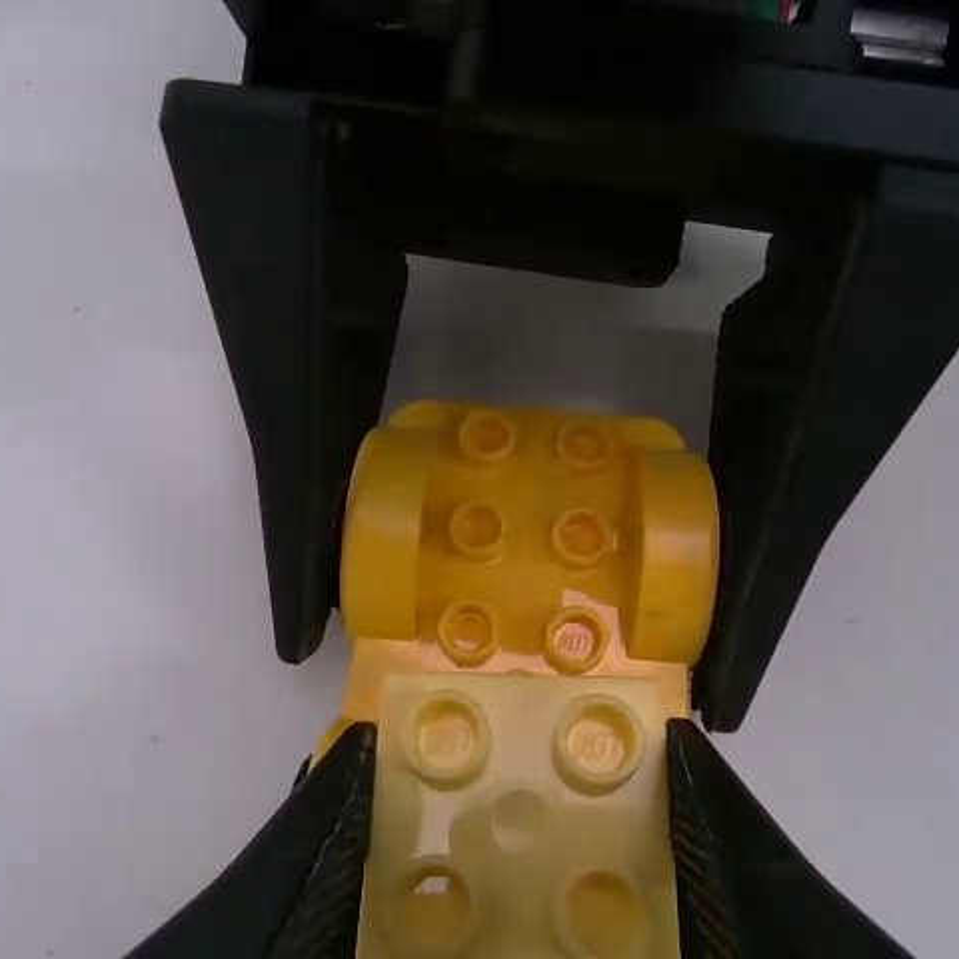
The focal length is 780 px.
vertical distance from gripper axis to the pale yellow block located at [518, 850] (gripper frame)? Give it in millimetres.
down by 3 millimetres

